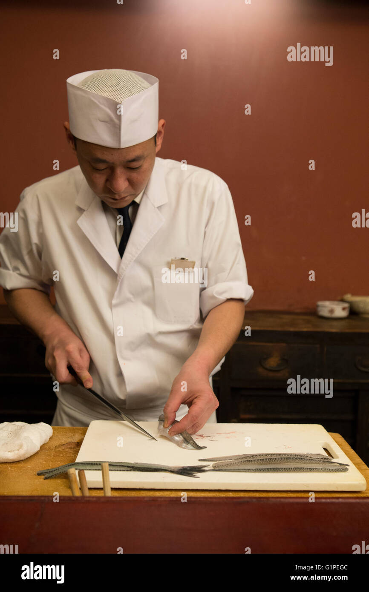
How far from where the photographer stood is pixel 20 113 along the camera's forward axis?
9.78 ft

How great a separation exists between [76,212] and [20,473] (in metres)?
0.86

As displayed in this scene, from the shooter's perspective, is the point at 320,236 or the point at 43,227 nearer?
the point at 43,227

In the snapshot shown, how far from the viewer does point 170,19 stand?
2920 millimetres

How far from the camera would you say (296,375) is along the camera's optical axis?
2674 millimetres

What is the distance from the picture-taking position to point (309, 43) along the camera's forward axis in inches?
117

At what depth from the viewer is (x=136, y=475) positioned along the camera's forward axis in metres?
1.13

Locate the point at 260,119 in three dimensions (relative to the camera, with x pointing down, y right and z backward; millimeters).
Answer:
(-988, 427, -3031)

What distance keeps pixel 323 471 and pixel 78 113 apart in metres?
1.11

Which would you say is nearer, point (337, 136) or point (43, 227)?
point (43, 227)

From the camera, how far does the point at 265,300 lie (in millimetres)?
3164

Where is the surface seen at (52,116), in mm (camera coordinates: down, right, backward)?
(-989, -728, -2984)

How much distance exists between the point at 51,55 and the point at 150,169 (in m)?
1.83

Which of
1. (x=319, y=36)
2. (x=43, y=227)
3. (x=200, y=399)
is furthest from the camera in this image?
(x=319, y=36)

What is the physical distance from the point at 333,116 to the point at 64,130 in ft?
4.93

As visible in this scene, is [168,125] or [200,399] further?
[168,125]

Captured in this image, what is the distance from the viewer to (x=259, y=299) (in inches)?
125

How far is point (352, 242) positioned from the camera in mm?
3133

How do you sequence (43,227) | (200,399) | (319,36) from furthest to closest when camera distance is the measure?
(319,36) > (43,227) > (200,399)

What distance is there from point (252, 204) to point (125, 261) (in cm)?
159

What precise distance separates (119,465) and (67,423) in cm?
68

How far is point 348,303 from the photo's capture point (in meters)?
3.01
